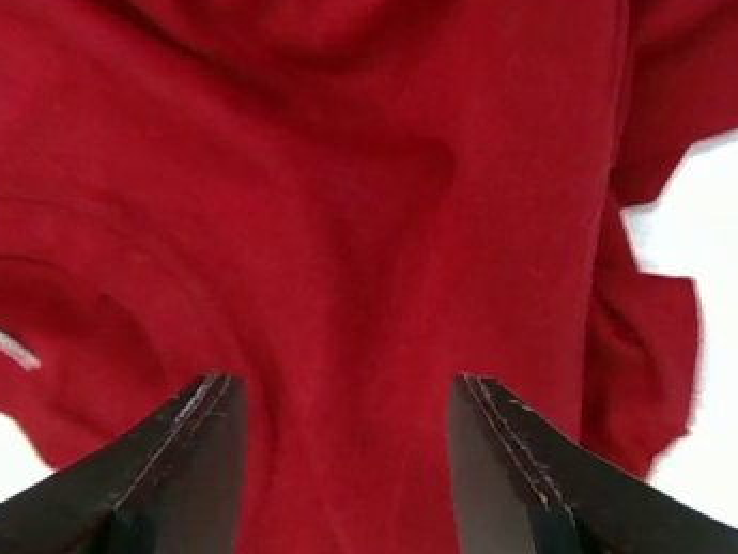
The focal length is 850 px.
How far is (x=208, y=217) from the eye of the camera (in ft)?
0.809

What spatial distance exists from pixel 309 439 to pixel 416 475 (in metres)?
0.032

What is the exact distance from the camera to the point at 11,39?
0.252 metres

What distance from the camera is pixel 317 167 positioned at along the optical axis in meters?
0.222

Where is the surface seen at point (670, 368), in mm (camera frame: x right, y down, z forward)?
(75, 23, 211)

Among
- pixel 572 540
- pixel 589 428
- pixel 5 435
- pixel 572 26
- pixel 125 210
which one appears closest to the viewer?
pixel 572 540

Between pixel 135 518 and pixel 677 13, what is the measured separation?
0.180 m

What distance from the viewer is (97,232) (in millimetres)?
256

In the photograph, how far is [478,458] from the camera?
12.0 cm

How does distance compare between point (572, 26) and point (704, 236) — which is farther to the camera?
point (704, 236)

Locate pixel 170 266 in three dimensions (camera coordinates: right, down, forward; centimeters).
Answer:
(-6.0, -0.3, 25.2)

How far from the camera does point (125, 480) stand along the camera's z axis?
9.3 cm

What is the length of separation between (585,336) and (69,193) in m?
0.159

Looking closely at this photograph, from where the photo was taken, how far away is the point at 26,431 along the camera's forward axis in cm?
27.3

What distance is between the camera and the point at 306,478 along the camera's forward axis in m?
0.257

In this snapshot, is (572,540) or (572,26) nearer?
(572,540)

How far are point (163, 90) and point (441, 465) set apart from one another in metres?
0.124

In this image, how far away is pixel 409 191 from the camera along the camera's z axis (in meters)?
0.228

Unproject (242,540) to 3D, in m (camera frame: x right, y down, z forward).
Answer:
(-0.040, 0.083, 0.263)

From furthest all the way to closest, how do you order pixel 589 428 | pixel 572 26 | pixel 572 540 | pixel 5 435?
1. pixel 5 435
2. pixel 589 428
3. pixel 572 26
4. pixel 572 540

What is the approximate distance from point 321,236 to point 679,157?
9.5 cm

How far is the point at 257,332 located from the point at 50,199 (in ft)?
0.256

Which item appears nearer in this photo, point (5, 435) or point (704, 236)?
point (704, 236)
